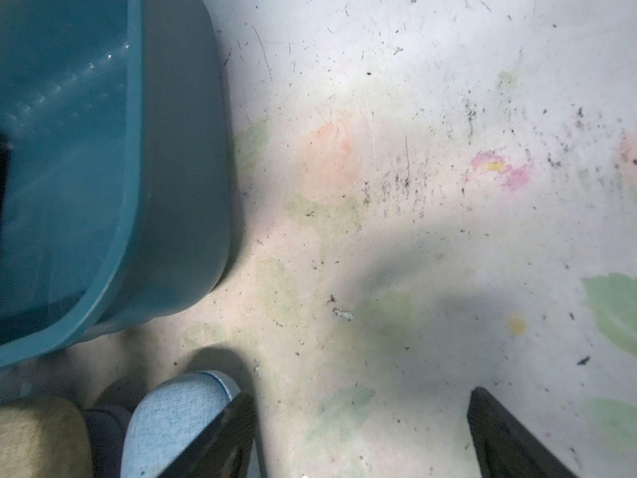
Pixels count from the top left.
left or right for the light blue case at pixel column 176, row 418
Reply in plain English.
The light blue case at pixel column 176, row 418 is positioned to the gripper's left.
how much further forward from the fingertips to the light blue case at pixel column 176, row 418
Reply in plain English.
Along where the gripper points, the separation between its tips and the light blue case at pixel column 176, row 418 is 17 mm.
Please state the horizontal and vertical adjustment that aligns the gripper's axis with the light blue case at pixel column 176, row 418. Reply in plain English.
In the gripper's own frame, pointing the fingers straight at the light blue case at pixel column 176, row 418 calls for a shift of 85 mm left and 38 mm down.
